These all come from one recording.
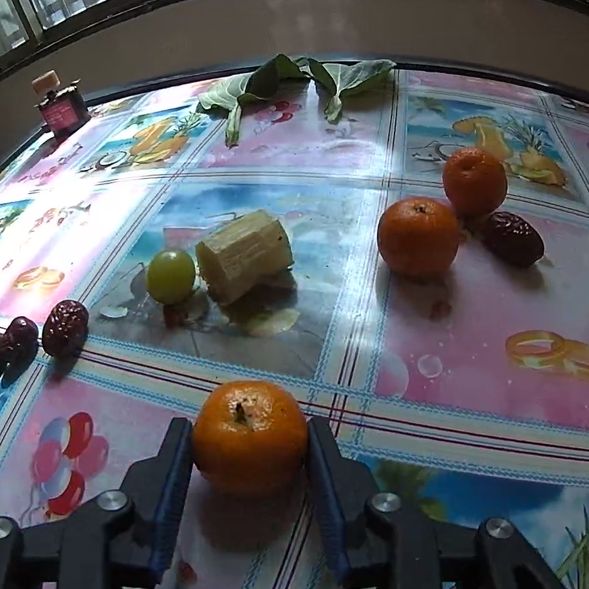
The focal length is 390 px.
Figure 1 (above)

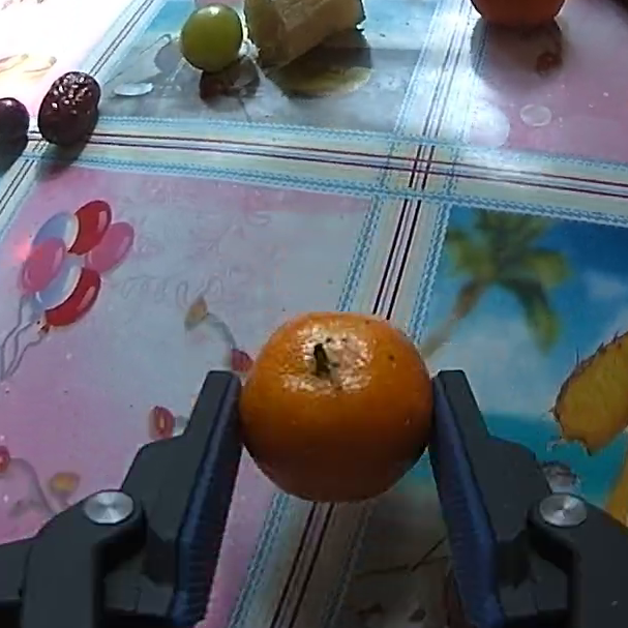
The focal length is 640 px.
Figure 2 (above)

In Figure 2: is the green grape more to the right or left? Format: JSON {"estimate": "left"}
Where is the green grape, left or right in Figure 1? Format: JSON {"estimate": "left"}
